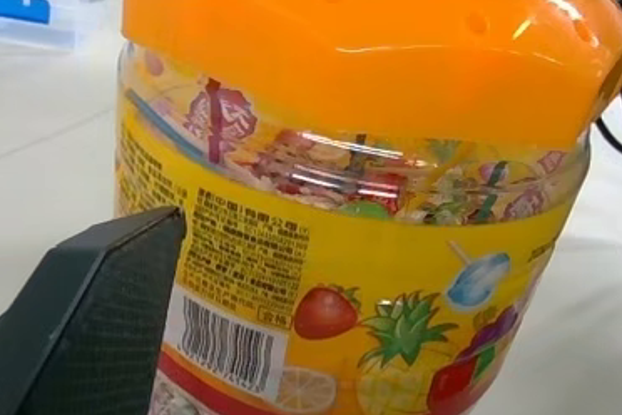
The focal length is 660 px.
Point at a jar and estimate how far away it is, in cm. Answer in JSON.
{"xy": [370, 64], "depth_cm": 11.5}
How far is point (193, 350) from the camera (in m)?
0.17
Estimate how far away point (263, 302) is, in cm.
14.7
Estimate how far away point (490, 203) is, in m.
0.14
